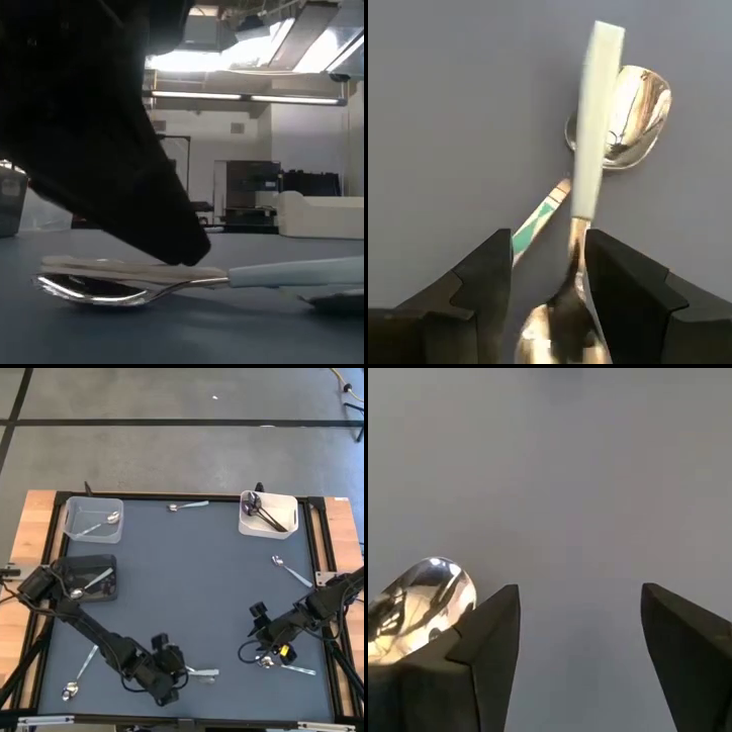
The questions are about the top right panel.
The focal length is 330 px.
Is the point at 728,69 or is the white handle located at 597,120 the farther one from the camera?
The point at 728,69 lies farther out.
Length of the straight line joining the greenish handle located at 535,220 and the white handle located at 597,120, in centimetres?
Looks like 4.1 cm.
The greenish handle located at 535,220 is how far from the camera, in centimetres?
11.2 cm, roughly.
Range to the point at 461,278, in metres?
About 0.068 m from the camera.
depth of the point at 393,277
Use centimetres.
It's roughly 9.5 cm from the lens.
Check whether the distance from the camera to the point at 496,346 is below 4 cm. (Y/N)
N
